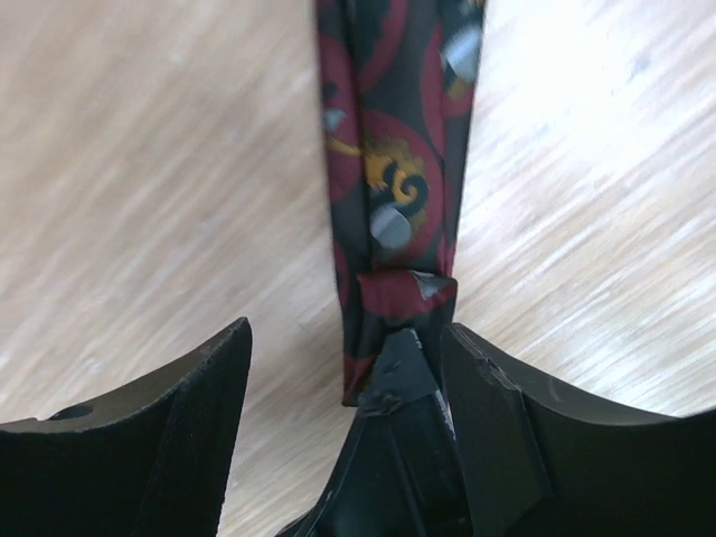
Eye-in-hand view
quick check: pixel (x=331, y=236) or pixel (x=480, y=451) closer to cam?
pixel (x=480, y=451)
I'd like the distance from the camera to pixel (x=385, y=354). Give it in metres. Just the number.
0.182
Depth to pixel (x=111, y=376), please. Give it in metres. Just the number.
0.238
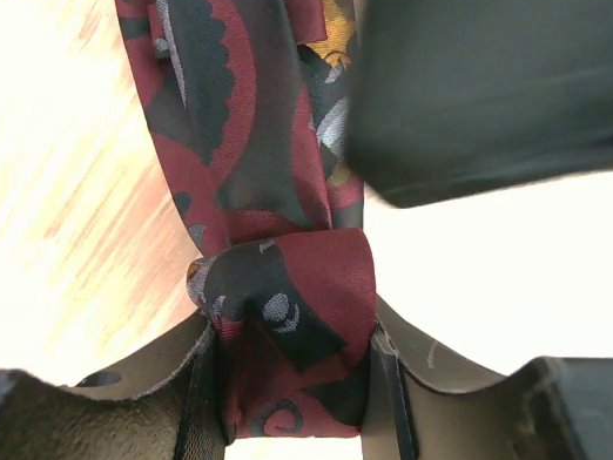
quick check: pixel (x=450, y=256) or pixel (x=123, y=384) closer to cam?
pixel (x=123, y=384)
I'd like the distance from the camera to pixel (x=134, y=309). Give it in metres. Just the number.
0.153
Depth to pixel (x=49, y=298), please. Give it in metres. Just the number.
0.152
